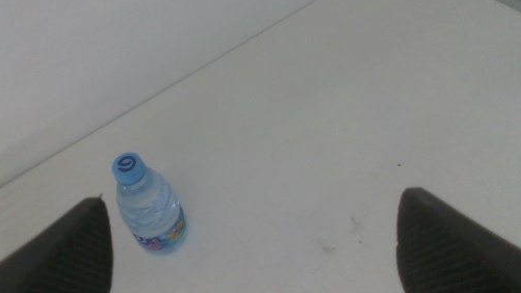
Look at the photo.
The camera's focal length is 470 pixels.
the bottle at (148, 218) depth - 52.0 cm.
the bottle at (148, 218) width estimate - 6.2 cm.
